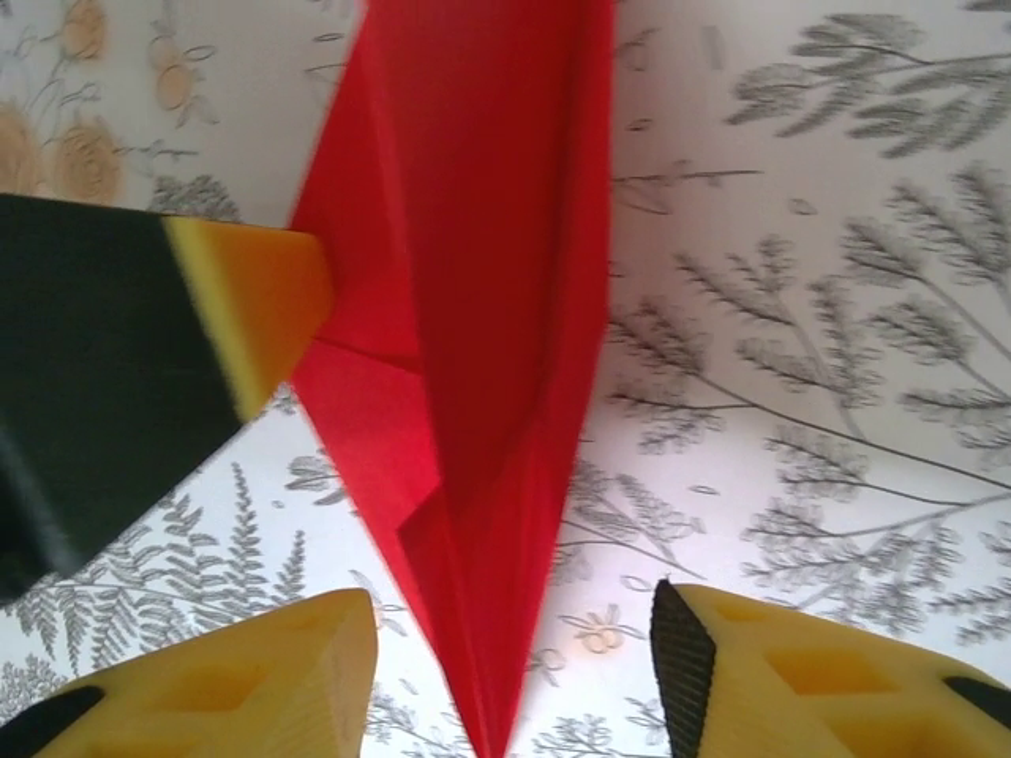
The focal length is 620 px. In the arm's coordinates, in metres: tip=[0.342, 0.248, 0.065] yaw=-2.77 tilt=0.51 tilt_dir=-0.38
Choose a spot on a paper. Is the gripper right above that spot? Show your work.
Paper: pixel (657, 512)
Going straight down, the gripper lands at: (599, 512)
Offset right in the picture ≈ 0.012 m
Offset up in the picture ≈ 0.002 m
Picture right, in the arm's axes = (cos(yaw), sin(yaw)) = (cos(-2.77), sin(-2.77)) = (-0.932, -0.363)
Picture up, in the arm's axes = (-sin(yaw), cos(yaw)) = (0.363, -0.932)
Move = offset right · picture right + offset up · picture up = 0.012 · (-0.932, -0.363) + 0.002 · (0.363, -0.932) = (-0.010, -0.006) m
Target = tip + move = (0.342, 0.248) + (-0.010, -0.006) = (0.332, 0.242) m
Length of the move = √((-0.010)² + (-0.006)²) = 0.012 m
Lined up (within 0.02 m)? 0.012 < 0.02, so yes
